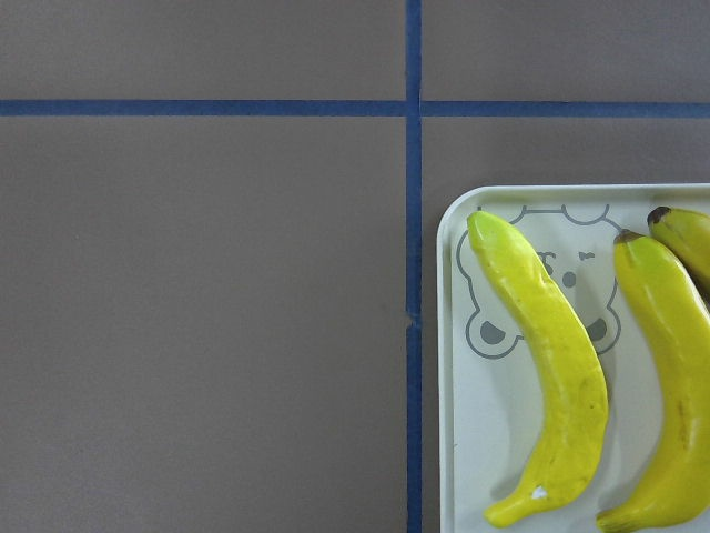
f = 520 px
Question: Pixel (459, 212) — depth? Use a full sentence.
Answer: From the viewpoint of this photo, pixel (459, 212) is 328mm away.

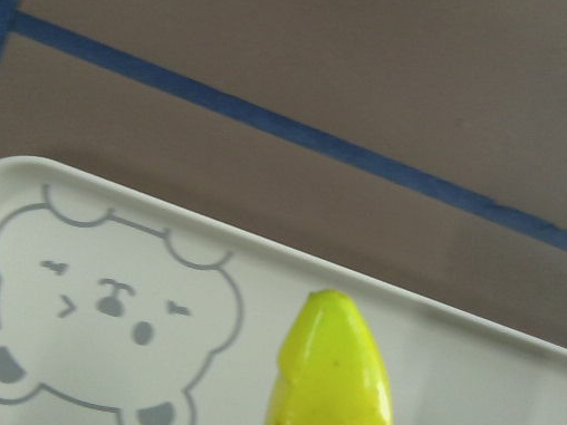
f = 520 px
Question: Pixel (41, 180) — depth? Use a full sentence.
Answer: From the viewpoint of this photo, pixel (41, 180) is 223mm away.

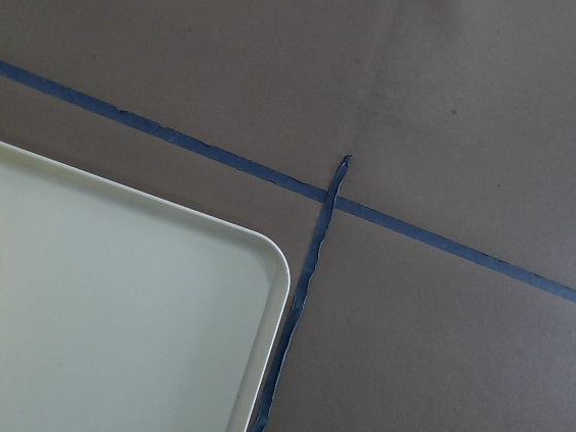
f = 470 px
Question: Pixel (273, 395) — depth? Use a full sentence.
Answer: From the viewpoint of this photo, pixel (273, 395) is 331mm away.

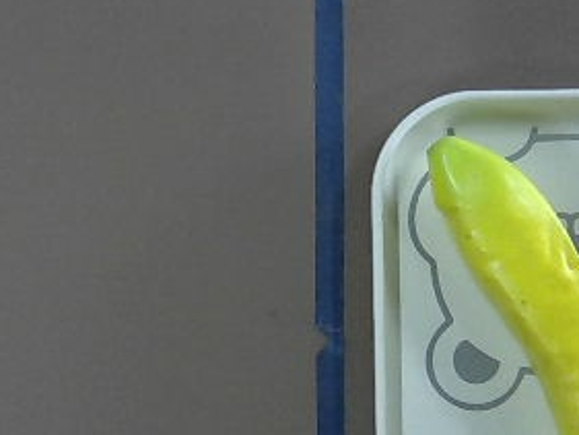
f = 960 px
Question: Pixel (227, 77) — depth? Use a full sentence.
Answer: From the viewpoint of this photo, pixel (227, 77) is 331mm away.

